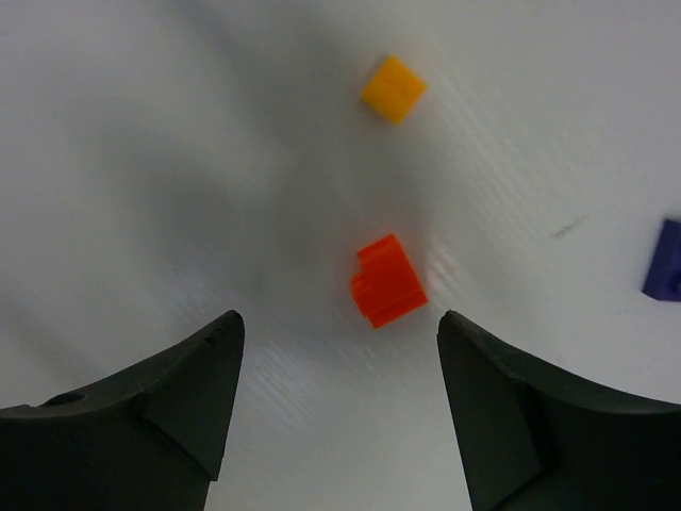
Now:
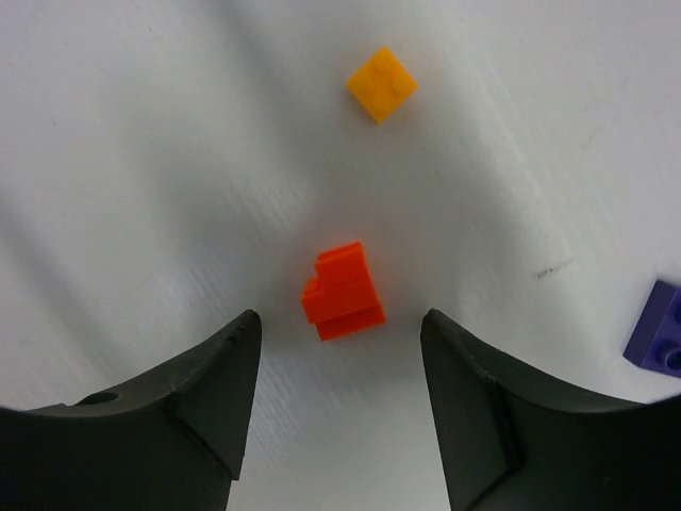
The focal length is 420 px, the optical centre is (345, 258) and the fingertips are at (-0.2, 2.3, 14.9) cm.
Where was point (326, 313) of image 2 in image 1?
[377, 305]
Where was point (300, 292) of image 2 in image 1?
[346, 288]
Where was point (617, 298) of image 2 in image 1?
[631, 243]
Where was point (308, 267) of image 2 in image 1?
[349, 265]
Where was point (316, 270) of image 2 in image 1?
[361, 269]
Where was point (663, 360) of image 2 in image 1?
[679, 290]
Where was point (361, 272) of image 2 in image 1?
[402, 264]
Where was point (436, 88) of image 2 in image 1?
[442, 85]
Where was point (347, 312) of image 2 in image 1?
[395, 301]
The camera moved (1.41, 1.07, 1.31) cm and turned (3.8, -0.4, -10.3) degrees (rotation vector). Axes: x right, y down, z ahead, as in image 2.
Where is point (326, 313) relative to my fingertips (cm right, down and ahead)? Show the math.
In image 1: (377, 305)
Lens distortion: small
Corrected for the turn = (377, 305) rotated by (-3.8, 0.4, 10.3) degrees = (369, 339)
Shift in x = 369 - 326 = 43 px
Pixels from centre = 369 - 345 = 24 px
Depth = (focal length * move right - pixels from centre * move ahead) / shift = (420 * 1.41 - 24 * 1.31) / 43 = (592.2 - 31.44) / 43 = 560.76 / 43 = 13.0 cm
Right of the camera = (x - centre x) * depth / focal length = (326 - 345) * 13.0 / 420 = -0.6 cm
Down from the camera = (y - centre y) * depth / focal length = (313 - 258) * 13.0 / 420 = 1.7 cm
From the fingertips = (right, down, depth) - fingertips = (-0.6, 1.7, 13.0) - (-0.2, 2.3, 14.9) = (-0.4, -0.6, -1.9) cm
Between the fingers? no
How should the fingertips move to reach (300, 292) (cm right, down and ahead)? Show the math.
In image 1: (346, 288)
Lens distortion: small
Corrected for the turn = (346, 288) rotated by (-3.8, 0.4, 10.3) degrees = (341, 316)
Shift in x = 341 - 300 = 41 px
Pixels from centre = 341 - 345 = -4 px
Depth = (focal length * move right - pixels from centre * move ahead) / shift = (420 * 1.41 - (-4) * 1.31) / 41 = (592.2 - (-5.24)) / 41 = 597.44 / 41 = 14.6 cm
Right of the camera = (x - centre x) * depth / focal length = (300 - 345) * 14.6 / 420 = -1.6 cm
Down from the camera = (y - centre y) * depth / focal length = (292 - 258) * 14.6 / 420 = 1.2 cm
From the fingertips = (right, down, depth) - fingertips = (-1.6, 1.2, 14.6) - (-0.2, 2.3, 14.9) = (-1.4, -1.1, -0.3) cm
Between the fingers? maybe
